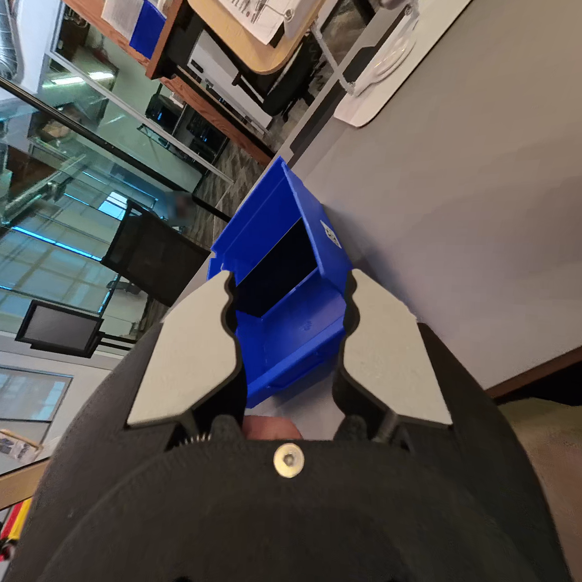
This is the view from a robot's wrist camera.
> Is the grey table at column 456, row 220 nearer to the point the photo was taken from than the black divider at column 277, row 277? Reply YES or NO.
YES
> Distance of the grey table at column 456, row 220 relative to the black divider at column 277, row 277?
0.223 m
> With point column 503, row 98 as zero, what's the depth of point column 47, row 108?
1.081 m
